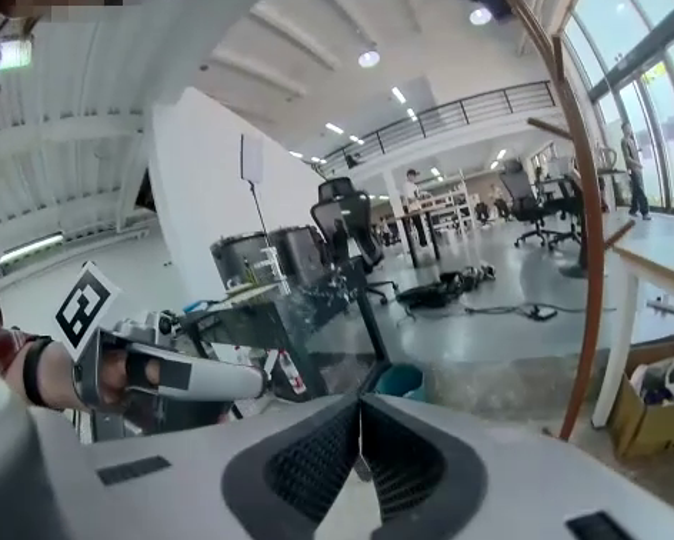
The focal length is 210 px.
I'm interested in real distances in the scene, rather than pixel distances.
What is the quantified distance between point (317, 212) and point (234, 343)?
1.379 m

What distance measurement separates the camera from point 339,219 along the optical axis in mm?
1886

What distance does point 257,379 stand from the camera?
152mm

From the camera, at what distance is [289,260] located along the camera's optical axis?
285.1 cm

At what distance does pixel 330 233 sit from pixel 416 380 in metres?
1.423

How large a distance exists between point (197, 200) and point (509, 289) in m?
2.704

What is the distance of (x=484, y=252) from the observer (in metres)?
2.619

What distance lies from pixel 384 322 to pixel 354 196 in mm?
1071

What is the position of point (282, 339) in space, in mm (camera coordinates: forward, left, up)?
(588, 158, -193)

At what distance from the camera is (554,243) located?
6.355 feet

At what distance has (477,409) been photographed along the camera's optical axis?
2.668 feet

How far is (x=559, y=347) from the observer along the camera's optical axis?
61.3cm

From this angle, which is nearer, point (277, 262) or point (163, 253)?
point (277, 262)

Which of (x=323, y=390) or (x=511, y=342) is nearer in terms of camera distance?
(x=323, y=390)

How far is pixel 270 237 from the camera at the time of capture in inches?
106.37

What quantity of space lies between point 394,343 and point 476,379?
1.661ft

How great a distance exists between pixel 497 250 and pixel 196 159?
3.784 meters

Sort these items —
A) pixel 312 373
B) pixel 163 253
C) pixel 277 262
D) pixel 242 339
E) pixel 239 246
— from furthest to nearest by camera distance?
pixel 163 253
pixel 239 246
pixel 277 262
pixel 242 339
pixel 312 373

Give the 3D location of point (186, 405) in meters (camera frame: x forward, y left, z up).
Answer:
(0.128, 0.115, -0.096)

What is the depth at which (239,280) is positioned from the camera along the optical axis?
1.440 meters

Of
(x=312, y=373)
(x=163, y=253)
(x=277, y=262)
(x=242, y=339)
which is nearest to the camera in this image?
(x=312, y=373)

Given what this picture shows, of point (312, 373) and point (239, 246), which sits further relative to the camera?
point (239, 246)

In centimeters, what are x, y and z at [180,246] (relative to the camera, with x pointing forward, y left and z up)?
(157.2, 125.4, 20.7)
